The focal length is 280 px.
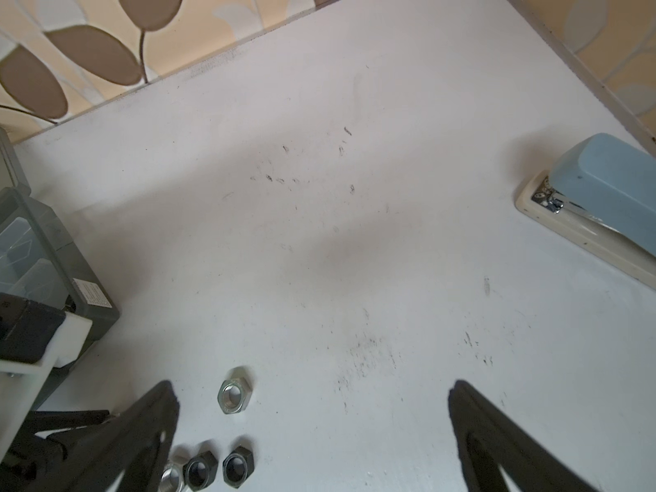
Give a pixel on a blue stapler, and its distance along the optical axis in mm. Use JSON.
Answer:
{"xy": [612, 212], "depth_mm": 196}

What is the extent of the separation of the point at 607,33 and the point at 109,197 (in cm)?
59.4

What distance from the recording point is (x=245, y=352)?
245mm

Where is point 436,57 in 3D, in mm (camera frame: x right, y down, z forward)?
(122, -201, 319)

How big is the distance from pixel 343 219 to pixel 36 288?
0.306 meters

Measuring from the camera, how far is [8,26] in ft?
0.986

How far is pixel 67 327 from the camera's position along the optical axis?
16.8cm

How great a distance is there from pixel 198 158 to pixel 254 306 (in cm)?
18.9

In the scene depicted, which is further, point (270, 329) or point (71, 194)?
point (71, 194)

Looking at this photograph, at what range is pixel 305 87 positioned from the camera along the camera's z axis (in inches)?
13.13

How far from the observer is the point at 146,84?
40.4 centimetres

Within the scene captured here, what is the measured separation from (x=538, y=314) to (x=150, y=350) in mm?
338

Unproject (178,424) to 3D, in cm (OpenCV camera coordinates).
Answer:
(-13.0, 14.5, 23.3)

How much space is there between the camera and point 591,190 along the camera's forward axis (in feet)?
0.633

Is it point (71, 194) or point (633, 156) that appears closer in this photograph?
point (633, 156)

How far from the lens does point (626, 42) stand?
0.301m

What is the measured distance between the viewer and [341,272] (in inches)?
10.04

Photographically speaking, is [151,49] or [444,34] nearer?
[444,34]
